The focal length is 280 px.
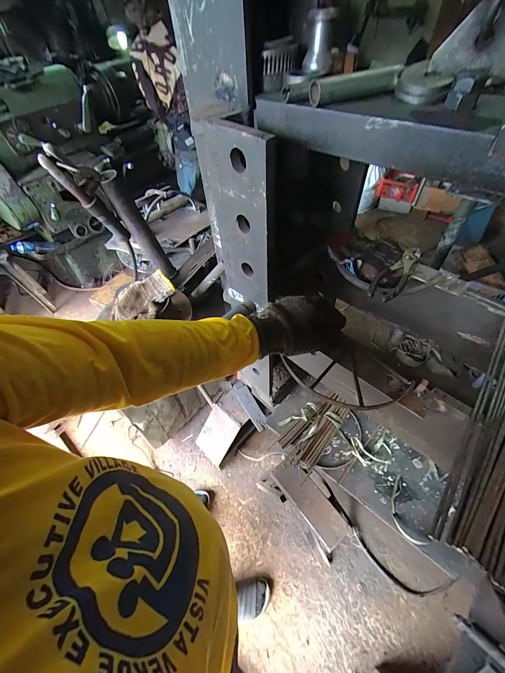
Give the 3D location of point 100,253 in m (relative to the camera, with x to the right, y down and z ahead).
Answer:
(-1.175, -0.641, 2.139)

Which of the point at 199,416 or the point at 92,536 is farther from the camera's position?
the point at 199,416

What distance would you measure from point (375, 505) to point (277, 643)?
59.9cm

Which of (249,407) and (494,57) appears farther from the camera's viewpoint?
(249,407)

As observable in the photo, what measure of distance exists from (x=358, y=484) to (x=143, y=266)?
3.184ft

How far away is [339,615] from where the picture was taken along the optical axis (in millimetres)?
949

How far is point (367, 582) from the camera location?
0.989 meters

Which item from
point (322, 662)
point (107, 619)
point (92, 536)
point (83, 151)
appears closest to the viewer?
point (107, 619)

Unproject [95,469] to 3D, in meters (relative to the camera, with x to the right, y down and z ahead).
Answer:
(-0.141, 0.120, 0.248)

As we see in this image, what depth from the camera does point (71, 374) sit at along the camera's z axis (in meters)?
0.249

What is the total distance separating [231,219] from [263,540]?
1.178m

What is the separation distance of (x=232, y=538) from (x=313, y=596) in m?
0.338

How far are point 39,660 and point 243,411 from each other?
104.3 centimetres

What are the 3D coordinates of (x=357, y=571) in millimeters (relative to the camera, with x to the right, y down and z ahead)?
(383, 860, 1011)

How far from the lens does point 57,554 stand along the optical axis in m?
0.183

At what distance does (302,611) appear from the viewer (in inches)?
37.91

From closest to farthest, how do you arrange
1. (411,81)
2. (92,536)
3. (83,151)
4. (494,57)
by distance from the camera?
(92,536) → (494,57) → (411,81) → (83,151)

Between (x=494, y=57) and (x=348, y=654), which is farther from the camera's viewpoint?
(x=348, y=654)

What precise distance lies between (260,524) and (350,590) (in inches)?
14.83

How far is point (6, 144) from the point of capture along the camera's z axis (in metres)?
1.406

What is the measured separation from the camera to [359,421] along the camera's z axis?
3.175ft

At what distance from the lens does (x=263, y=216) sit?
15.90 inches

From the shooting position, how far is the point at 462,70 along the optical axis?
28.8 cm
